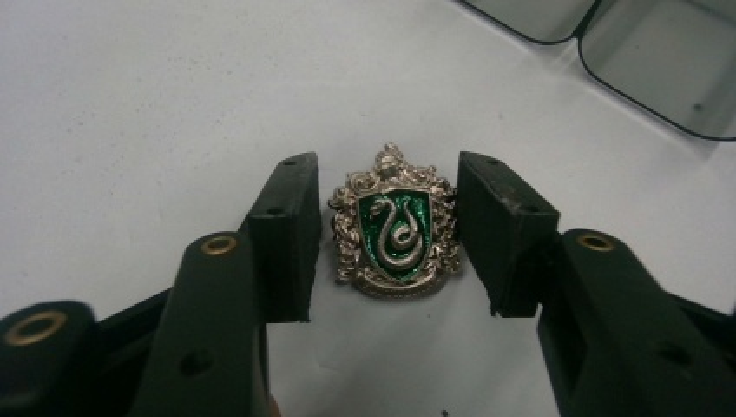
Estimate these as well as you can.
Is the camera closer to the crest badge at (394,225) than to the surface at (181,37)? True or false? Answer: True.
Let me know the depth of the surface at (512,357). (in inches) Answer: About 3.8 in.
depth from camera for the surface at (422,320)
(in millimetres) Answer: About 98 mm.
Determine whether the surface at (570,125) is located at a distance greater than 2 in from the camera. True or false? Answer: True.
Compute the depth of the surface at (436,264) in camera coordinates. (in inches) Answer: About 3.6 in.
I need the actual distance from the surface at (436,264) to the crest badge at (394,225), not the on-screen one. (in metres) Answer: About 0.014 m.
